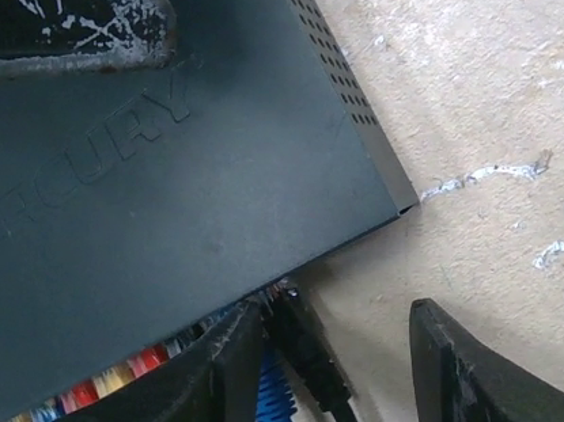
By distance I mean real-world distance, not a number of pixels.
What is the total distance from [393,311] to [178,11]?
90mm

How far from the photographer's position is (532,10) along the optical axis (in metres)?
0.131

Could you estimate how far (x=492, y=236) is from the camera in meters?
0.140

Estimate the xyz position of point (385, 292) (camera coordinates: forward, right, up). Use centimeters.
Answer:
(15.2, 2.7, -2.1)

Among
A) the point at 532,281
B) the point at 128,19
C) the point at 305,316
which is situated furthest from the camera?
the point at 305,316

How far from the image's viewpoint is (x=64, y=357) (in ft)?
0.549

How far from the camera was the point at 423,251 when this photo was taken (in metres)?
0.147

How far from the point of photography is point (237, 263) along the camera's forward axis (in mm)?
141

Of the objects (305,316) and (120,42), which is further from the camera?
(305,316)

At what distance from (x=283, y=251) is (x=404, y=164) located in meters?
0.038

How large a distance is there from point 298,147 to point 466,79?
0.044m

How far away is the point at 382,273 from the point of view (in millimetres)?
152

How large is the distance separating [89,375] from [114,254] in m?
0.037

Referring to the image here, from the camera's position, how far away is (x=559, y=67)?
0.427ft

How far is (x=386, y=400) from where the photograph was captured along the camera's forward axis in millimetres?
155

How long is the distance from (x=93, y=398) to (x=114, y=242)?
0.169ft

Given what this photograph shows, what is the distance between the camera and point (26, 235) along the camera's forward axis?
166 mm

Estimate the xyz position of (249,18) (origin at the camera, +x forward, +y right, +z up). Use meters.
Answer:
(0.134, -0.007, 0.042)

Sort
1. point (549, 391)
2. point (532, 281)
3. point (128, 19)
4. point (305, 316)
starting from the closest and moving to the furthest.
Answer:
point (549, 391) → point (128, 19) → point (532, 281) → point (305, 316)

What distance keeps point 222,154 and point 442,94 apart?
0.055m

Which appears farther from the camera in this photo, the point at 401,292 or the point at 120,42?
the point at 401,292

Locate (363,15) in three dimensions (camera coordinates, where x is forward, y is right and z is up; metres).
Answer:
(0.148, 0.020, 0.048)

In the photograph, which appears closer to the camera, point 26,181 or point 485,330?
point 485,330
